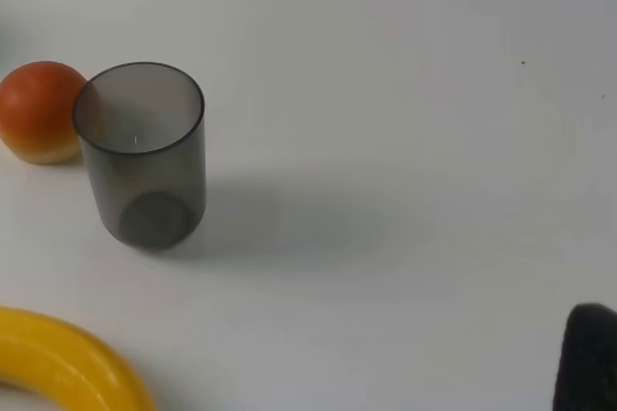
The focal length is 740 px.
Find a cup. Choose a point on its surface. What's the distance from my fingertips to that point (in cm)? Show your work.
Where the fingertips would meet: at (266, 331), depth ≈ 12.0 cm
Cup: at (136, 113), depth ≈ 43.0 cm
Ahead = object depth − fingertip depth = 43.0 − 12.0 = 31.0 cm
Right of the fingertips ≈ -6.3 cm
Down from the fingertips ≈ -4.6 cm
Straight-line distance = √(ahead² + right² + down²) = √(31.0² + (-6.3)² + (-4.6)²) = 32.0 cm
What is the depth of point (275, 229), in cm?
45.6
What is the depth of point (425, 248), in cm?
44.9
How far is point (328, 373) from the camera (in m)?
0.40
